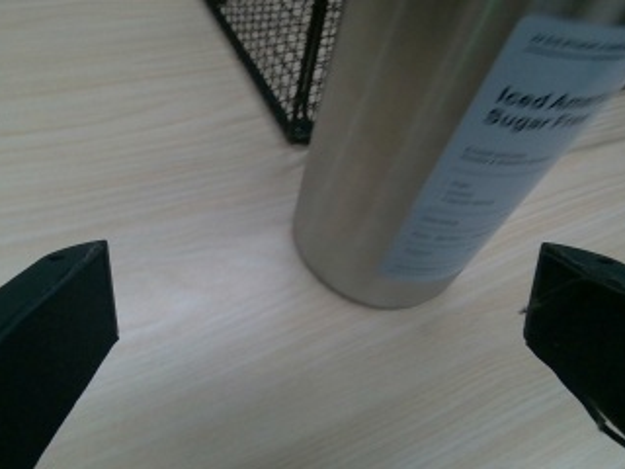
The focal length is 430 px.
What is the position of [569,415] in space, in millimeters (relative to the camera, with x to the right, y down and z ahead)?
(107, 76, 184)

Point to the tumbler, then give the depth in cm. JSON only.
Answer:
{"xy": [415, 147], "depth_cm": 13.1}

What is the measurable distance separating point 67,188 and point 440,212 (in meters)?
0.182

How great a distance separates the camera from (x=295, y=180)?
24.0 cm

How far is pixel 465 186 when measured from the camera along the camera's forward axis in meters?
0.137

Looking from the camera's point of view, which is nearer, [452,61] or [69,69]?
[452,61]

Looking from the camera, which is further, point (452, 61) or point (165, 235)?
point (165, 235)

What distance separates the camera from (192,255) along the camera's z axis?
0.654 ft

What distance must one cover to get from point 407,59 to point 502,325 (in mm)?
141

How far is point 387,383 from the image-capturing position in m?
0.178

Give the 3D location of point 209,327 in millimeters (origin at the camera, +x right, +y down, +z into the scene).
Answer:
(-44, 40, 179)

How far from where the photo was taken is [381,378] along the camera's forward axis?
17.9 cm

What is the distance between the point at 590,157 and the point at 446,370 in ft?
0.674

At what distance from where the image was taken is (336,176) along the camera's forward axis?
0.159m

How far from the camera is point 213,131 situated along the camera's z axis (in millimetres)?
255

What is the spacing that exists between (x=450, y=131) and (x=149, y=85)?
0.221m

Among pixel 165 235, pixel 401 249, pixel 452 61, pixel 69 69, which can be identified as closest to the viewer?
pixel 452 61

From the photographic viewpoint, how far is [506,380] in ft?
0.618
